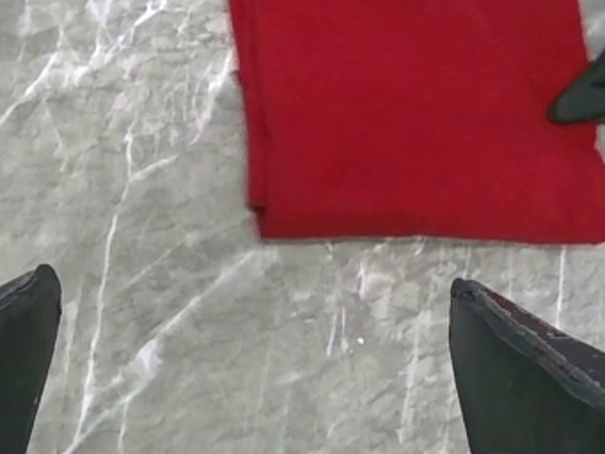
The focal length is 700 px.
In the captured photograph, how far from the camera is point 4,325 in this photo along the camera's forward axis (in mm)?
118

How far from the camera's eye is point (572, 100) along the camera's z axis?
1.556ft

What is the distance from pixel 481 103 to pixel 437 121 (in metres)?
0.041

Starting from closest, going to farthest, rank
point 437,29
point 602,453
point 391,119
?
point 602,453
point 391,119
point 437,29

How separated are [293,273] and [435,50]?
0.188 meters

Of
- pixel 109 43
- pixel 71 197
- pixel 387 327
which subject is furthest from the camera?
pixel 387 327

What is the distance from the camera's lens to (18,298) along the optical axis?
0.410 ft

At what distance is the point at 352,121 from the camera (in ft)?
1.390

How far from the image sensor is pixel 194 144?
38.6cm

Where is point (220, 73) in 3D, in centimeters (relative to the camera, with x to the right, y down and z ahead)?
(-4.8, -9.0, 40.5)

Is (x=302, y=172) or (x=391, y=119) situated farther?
(x=391, y=119)

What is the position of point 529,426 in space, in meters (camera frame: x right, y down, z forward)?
(0.033, 0.029, 0.103)

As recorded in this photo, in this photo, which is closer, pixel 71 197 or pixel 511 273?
pixel 71 197

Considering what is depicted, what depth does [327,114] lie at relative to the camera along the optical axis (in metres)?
0.418

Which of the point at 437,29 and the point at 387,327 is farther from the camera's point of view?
the point at 437,29

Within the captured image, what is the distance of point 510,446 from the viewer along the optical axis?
0.367ft

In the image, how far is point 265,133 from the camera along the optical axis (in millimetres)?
402

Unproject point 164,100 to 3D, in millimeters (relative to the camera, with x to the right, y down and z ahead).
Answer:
(-78, -71, 386)

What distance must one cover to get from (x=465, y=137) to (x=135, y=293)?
0.769 ft

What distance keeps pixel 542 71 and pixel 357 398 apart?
0.893 feet

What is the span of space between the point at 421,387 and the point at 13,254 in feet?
0.769

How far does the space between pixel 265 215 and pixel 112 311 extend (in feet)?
0.323

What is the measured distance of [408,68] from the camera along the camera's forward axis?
453 millimetres
